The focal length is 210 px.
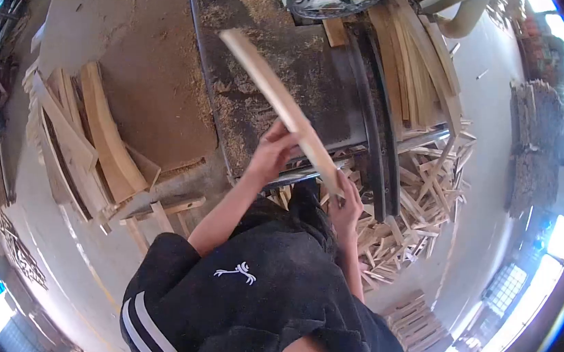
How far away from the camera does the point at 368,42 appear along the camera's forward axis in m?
0.483

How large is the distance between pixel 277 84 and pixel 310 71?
0.412 ft

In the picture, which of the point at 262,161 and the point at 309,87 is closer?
the point at 262,161

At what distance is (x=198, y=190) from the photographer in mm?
1413

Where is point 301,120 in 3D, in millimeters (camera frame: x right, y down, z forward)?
(43, -121, 451)

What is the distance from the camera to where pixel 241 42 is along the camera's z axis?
1.388ft

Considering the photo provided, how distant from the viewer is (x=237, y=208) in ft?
1.503

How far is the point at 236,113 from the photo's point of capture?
503 millimetres

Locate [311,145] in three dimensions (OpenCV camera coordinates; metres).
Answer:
(0.064, -0.065, 0.453)

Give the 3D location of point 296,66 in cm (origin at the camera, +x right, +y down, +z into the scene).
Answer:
(4.0, -28.5, 49.5)

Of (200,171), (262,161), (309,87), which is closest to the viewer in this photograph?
(262,161)

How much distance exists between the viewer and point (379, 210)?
0.595 meters

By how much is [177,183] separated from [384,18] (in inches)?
57.40

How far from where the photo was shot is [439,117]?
52.4 cm

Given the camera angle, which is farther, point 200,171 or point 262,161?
point 200,171

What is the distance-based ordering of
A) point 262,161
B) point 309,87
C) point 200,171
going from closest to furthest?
point 262,161 < point 309,87 < point 200,171

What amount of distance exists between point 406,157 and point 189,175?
1.324 meters

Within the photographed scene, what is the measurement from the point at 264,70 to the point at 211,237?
15.69 inches

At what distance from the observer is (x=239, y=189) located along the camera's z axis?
1.485 ft

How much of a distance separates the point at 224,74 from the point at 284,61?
157 millimetres

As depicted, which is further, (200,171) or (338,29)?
(200,171)

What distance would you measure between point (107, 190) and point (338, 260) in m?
0.644

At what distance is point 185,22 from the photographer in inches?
17.07
